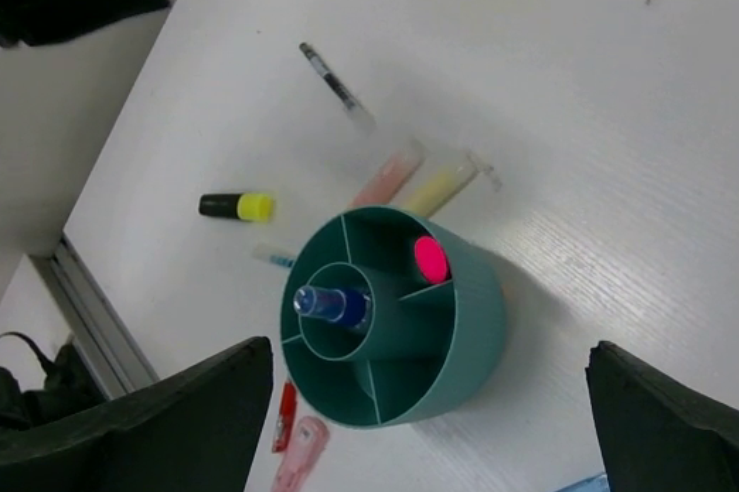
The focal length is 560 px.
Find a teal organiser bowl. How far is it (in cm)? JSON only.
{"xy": [429, 348], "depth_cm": 39.5}
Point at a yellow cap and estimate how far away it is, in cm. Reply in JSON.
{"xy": [256, 205], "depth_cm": 55.3}
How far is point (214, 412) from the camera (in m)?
0.113
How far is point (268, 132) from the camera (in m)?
0.581
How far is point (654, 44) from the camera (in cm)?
39.0
